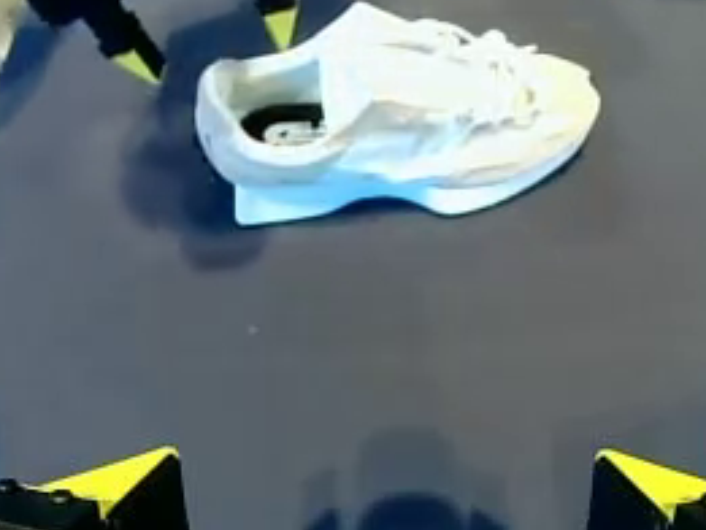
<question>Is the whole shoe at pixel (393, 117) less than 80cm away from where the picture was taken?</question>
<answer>Yes.</answer>
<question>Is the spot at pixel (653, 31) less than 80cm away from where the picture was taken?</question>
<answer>Yes.</answer>
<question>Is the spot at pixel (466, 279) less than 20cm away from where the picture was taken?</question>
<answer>No.</answer>
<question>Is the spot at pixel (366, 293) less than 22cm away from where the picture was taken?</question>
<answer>No.</answer>
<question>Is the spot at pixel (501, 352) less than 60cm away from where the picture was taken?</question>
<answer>Yes.</answer>
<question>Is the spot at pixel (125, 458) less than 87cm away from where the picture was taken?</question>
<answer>Yes.</answer>
